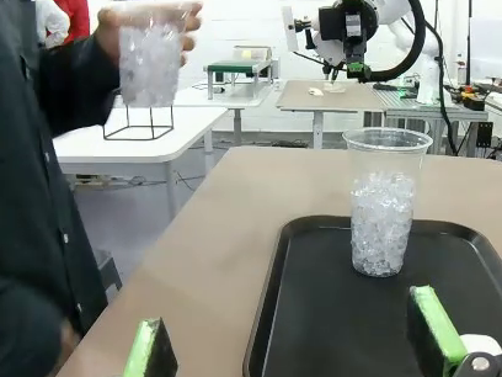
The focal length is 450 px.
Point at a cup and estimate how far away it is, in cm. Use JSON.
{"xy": [386, 155], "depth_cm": 40.8}
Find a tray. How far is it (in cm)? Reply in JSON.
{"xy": [329, 360], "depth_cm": 34.4}
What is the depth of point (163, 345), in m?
0.131
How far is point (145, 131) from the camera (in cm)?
109.5
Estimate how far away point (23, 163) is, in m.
0.366
